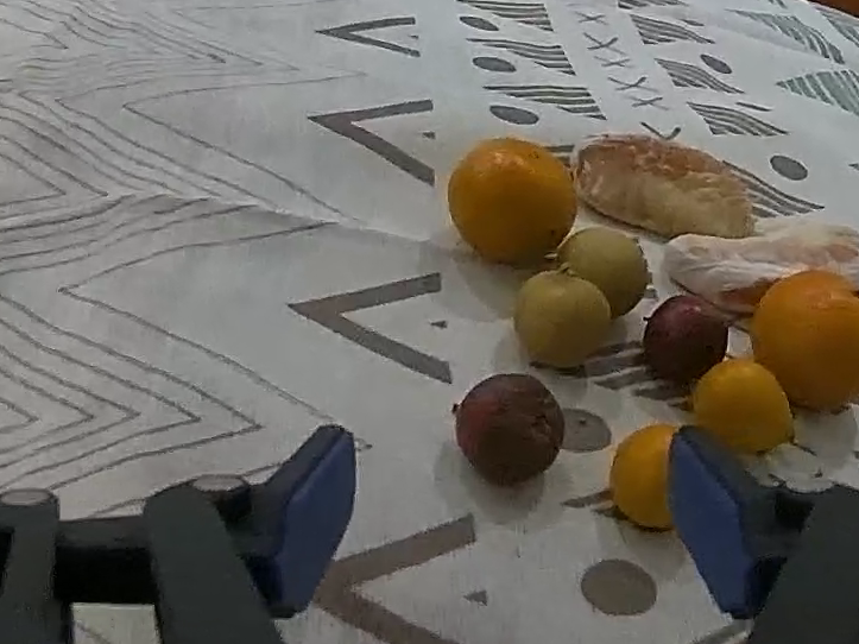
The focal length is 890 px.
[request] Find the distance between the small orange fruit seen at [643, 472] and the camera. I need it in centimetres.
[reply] 19.5 cm.
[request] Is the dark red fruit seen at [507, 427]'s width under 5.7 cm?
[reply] Yes.
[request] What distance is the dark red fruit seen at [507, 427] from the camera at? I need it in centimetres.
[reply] 19.4 cm.
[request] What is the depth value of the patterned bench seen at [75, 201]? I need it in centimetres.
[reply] 23.2 cm.
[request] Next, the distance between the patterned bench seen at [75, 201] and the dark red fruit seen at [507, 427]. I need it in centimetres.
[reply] 14.0 cm.
